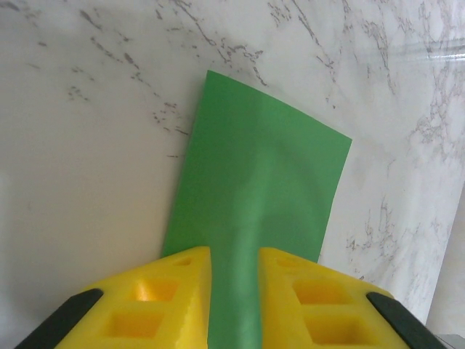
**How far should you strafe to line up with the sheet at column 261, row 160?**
0.4 inches to the right

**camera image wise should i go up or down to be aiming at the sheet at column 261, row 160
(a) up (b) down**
(a) up

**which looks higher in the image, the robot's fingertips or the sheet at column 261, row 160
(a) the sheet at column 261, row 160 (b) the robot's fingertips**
(a) the sheet at column 261, row 160

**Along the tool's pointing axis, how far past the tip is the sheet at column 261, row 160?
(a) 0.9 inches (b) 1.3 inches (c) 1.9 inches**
(a) 0.9 inches

